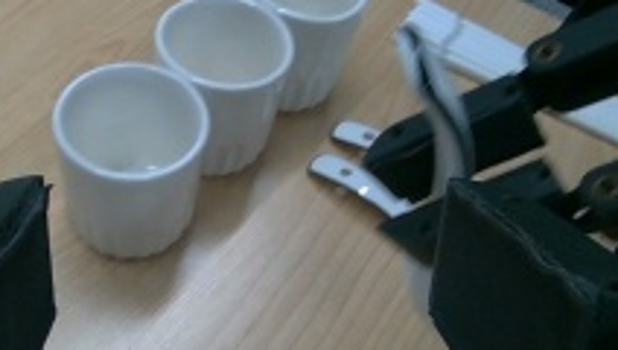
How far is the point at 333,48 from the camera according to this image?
33.0cm

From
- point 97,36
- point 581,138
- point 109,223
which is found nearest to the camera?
point 109,223

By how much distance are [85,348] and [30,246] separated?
18.3 cm

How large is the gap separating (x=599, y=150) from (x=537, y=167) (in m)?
0.295

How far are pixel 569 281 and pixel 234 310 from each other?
22.0 centimetres

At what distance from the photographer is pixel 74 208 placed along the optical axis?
26.3 cm

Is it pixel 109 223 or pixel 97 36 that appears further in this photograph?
pixel 97 36

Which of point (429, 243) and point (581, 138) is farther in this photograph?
point (581, 138)

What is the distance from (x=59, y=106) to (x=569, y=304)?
21.3cm

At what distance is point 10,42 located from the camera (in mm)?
346

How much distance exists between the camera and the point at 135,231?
0.858 ft

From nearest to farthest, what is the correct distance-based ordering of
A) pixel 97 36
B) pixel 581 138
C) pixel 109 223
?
pixel 109 223 < pixel 97 36 < pixel 581 138

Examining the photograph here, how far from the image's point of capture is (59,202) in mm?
292

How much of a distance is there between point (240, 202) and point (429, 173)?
164 mm

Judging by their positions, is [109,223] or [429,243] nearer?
[429,243]

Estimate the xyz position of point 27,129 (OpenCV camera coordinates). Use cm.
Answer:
(-14.6, -2.4, 31.3)

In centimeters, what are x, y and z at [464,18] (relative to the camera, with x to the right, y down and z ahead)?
(10.1, -10.4, 45.7)

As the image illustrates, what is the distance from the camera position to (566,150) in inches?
15.81

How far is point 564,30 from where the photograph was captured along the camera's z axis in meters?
0.159

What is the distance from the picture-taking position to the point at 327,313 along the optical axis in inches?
11.58

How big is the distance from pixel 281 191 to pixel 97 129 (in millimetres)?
102

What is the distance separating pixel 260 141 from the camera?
12.47 inches

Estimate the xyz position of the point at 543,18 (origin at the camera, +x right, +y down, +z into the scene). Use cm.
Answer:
(15.7, -10.6, 47.7)
